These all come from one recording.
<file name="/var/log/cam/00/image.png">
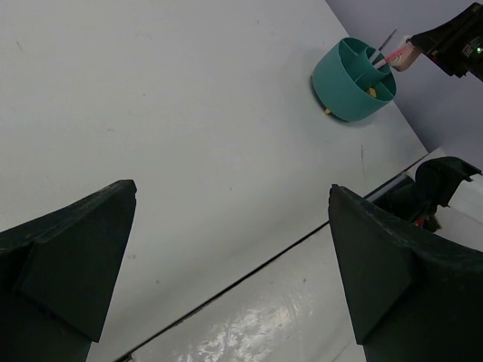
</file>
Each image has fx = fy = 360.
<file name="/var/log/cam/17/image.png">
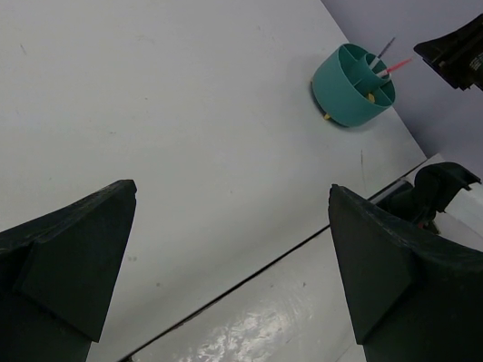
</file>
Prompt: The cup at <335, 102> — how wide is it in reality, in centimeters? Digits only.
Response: 15.0

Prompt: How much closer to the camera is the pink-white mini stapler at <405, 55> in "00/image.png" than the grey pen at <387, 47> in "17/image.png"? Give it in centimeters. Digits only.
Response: 25.6

